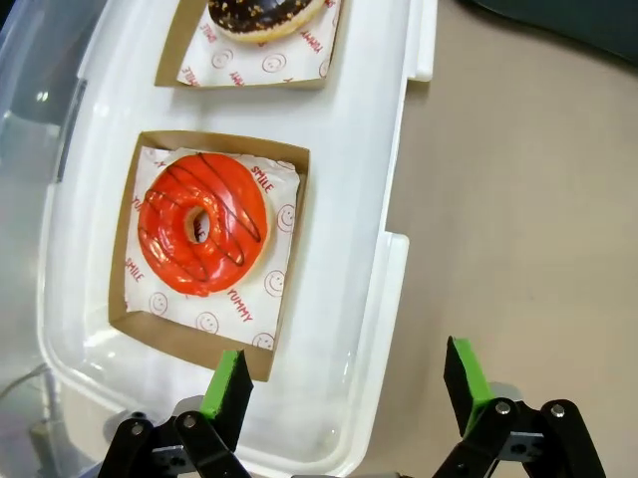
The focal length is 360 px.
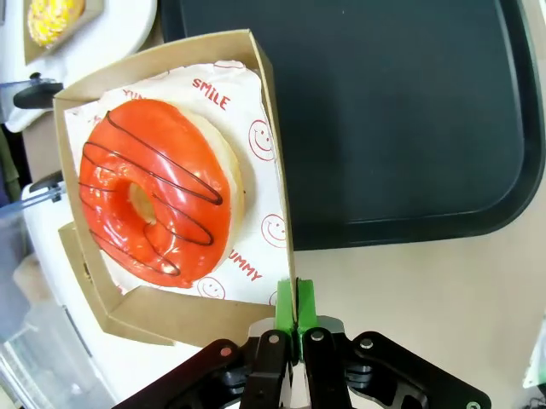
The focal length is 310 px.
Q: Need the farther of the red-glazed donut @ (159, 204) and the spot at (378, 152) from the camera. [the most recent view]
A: spot at (378, 152)
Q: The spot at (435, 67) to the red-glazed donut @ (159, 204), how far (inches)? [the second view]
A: 7.5
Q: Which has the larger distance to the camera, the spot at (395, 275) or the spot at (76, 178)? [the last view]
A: spot at (395, 275)
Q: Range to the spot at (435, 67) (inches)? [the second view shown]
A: 6.8
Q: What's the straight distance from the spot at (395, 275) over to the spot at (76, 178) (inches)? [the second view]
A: 9.1
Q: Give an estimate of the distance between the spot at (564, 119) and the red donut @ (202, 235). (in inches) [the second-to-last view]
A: 10.5
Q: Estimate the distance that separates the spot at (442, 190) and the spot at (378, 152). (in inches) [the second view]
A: 2.1
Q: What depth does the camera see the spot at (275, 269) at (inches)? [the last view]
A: 5.7
